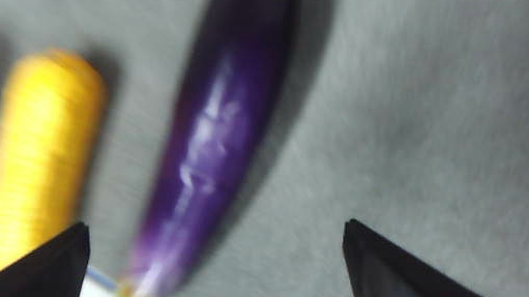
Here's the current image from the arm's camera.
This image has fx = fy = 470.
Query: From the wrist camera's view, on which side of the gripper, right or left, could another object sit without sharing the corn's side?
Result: Right.
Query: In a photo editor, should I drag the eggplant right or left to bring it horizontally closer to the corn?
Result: Left.
